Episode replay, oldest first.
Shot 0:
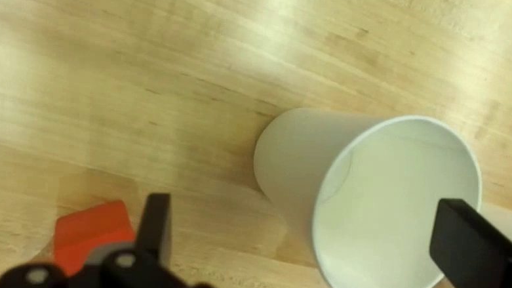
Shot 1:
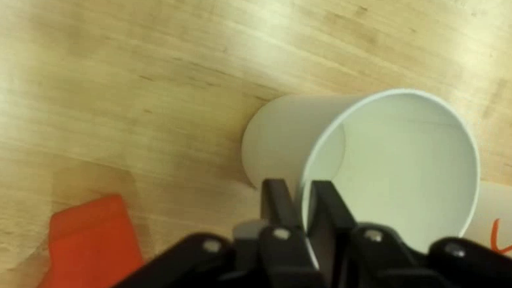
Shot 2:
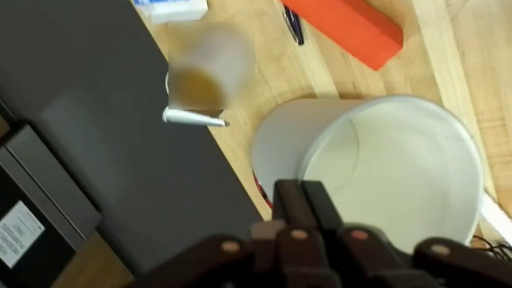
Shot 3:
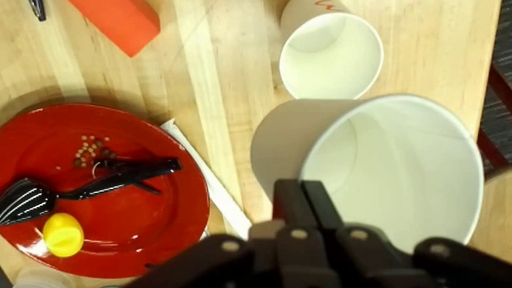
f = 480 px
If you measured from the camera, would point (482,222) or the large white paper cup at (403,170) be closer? The large white paper cup at (403,170).
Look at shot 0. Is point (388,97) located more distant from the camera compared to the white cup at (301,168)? Yes.
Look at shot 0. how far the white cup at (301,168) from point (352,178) 77 mm.
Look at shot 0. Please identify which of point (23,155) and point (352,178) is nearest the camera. Point (23,155).
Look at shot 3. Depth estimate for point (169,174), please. 518 mm.
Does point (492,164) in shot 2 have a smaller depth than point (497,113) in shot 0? No.
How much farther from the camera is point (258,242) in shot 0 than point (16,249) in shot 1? 54 mm.
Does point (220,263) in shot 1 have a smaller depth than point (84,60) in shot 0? Yes.
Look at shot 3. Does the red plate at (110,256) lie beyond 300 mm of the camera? Yes.
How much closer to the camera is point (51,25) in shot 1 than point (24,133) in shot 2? 2309 mm.
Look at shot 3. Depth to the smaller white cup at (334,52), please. 438 mm.
